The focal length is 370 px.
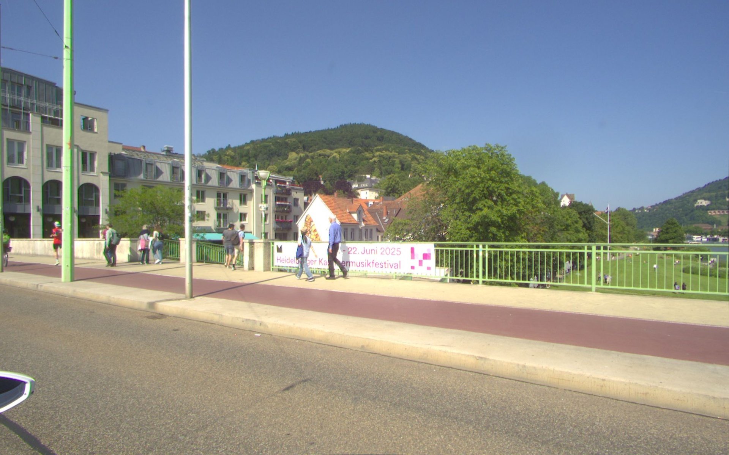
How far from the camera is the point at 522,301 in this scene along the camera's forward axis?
742 centimetres

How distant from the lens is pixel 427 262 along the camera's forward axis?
401 inches

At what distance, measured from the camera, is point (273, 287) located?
31.0 feet

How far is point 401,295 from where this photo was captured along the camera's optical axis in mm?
8203

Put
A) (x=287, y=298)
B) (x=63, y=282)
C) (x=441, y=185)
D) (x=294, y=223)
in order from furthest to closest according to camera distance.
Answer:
(x=294, y=223), (x=441, y=185), (x=63, y=282), (x=287, y=298)

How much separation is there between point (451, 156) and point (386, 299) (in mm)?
29933

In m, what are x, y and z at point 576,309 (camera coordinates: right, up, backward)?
(3.69, -1.27, -6.50)

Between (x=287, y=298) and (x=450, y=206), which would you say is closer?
(x=287, y=298)

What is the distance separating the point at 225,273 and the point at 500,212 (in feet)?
75.0

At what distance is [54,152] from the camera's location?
1476 inches

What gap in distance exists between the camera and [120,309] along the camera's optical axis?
7941 millimetres

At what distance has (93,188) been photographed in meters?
40.2

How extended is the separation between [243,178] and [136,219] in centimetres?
2009

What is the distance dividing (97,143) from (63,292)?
38.0 m

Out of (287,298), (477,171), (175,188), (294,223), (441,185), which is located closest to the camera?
(287,298)

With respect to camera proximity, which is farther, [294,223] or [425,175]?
[294,223]

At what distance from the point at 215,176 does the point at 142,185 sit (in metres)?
12.9

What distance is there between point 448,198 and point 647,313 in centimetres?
2969

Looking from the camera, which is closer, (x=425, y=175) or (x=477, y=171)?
(x=477, y=171)

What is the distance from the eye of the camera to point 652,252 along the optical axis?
25.0 ft

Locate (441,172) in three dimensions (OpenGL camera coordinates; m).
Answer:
(7.05, 5.50, -34.38)

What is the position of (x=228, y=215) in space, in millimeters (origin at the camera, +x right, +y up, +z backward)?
(-19465, 2647, -52944)

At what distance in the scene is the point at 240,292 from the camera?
8736 millimetres
